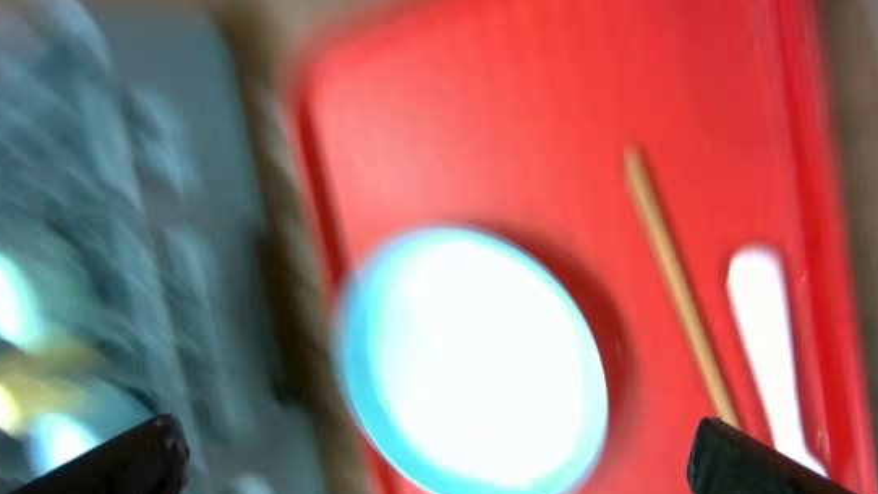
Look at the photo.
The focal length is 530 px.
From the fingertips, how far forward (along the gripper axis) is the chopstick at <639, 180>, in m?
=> 0.194
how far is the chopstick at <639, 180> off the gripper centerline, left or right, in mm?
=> 105 right
